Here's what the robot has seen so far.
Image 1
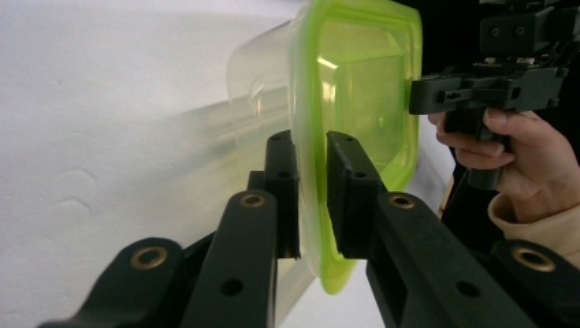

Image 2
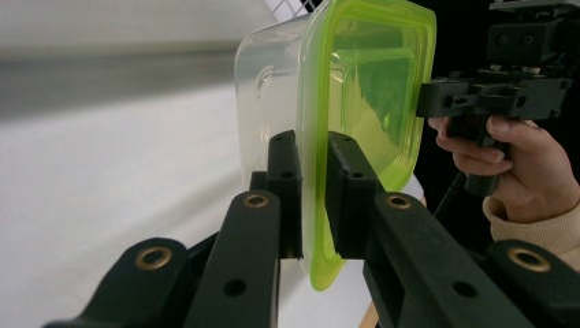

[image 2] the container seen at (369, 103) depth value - 7.4 inches
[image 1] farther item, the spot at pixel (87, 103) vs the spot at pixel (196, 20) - The spot at pixel (196, 20)
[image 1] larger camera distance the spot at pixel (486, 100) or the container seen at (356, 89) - The spot at pixel (486, 100)
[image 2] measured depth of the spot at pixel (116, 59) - 8.7 inches
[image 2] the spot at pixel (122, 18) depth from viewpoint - 9.4 inches
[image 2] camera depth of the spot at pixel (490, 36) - 9.7 inches
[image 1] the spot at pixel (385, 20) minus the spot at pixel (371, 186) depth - 3.5 inches
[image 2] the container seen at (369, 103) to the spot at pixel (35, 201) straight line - 7.7 inches
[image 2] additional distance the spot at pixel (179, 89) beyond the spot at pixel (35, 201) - 3.8 inches
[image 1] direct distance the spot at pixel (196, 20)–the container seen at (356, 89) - 4.0 inches
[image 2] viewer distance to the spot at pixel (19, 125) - 6.5 inches
